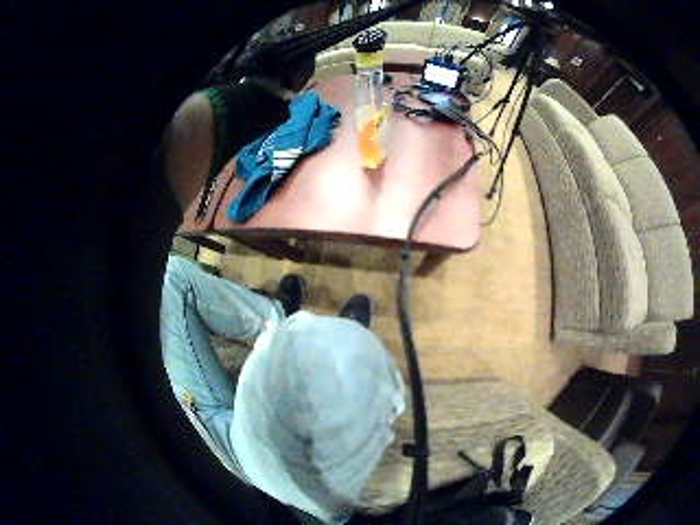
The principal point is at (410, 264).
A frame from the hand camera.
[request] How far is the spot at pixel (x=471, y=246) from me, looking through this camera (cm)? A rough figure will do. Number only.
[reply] 28
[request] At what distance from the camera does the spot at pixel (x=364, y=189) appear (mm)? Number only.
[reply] 283
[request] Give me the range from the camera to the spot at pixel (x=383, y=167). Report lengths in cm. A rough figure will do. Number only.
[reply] 30
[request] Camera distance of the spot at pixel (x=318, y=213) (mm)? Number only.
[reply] 267
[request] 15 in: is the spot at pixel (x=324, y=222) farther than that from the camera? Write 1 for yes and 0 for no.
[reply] 0
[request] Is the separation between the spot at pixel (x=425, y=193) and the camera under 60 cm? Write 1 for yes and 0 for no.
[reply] 1
